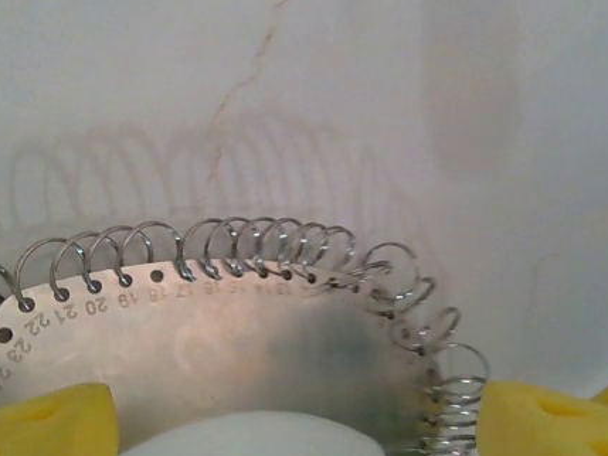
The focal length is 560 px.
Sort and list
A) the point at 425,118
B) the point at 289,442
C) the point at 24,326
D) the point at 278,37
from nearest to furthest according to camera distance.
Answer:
the point at 24,326
the point at 289,442
the point at 278,37
the point at 425,118

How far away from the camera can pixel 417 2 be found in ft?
0.94

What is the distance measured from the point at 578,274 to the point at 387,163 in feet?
0.40

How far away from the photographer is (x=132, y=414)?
0.17 metres

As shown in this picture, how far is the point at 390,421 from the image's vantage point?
20.6cm

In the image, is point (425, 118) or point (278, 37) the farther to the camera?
point (425, 118)

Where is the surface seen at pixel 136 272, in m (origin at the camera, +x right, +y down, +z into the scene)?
(-0.053, 0.014, 0.177)

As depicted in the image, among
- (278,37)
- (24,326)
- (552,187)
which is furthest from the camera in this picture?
(552,187)

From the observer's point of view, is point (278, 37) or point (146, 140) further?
point (278, 37)

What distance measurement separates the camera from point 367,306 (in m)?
0.21

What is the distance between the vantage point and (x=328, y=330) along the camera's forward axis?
0.20m

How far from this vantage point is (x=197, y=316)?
18.3cm

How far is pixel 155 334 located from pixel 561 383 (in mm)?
184

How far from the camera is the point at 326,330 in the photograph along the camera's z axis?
0.20 m

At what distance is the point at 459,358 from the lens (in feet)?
0.76

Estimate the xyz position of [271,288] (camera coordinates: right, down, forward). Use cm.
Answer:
(-1.2, 2.1, 19.8)

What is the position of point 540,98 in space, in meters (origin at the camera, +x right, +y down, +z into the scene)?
(0.133, -0.073, 0.313)

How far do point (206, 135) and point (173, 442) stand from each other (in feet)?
0.34

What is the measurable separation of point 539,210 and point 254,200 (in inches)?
6.19

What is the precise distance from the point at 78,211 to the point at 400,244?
12.4cm

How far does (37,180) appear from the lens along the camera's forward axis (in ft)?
0.56

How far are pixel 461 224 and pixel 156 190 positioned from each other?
0.14 metres

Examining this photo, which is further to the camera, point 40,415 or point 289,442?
point 289,442
